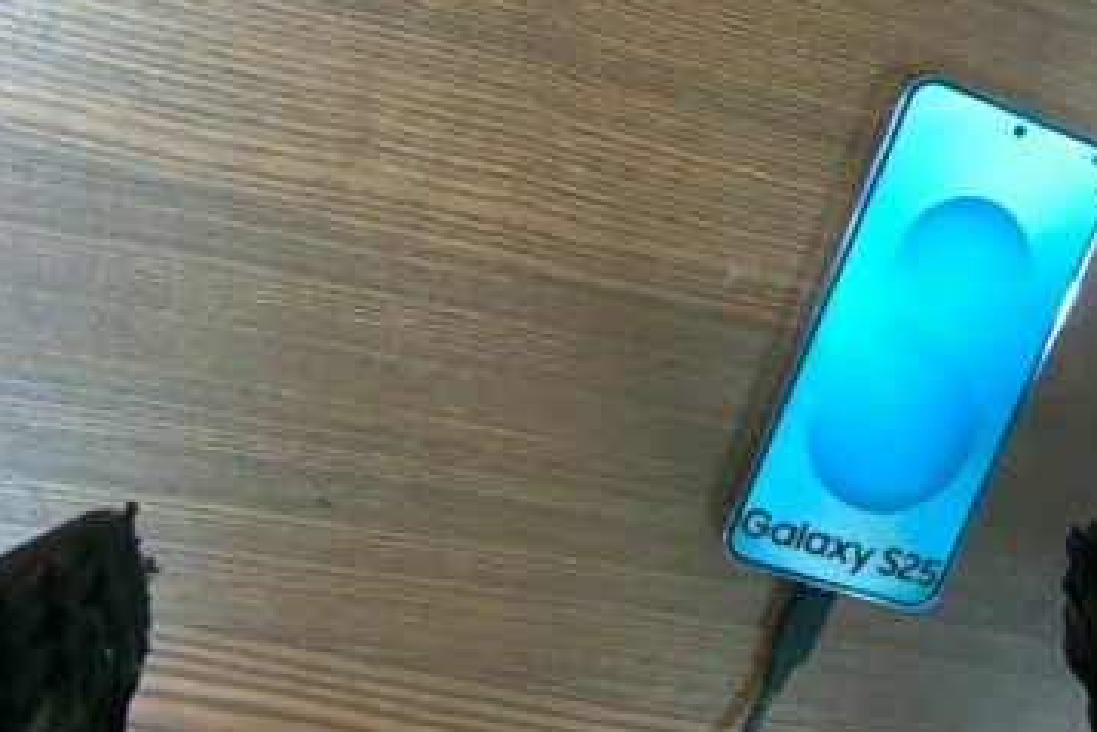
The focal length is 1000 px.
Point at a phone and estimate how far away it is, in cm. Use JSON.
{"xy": [988, 188], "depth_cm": 27.3}
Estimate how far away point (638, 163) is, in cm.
26.5
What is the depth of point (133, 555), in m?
0.10
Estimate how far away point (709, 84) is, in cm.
26.4
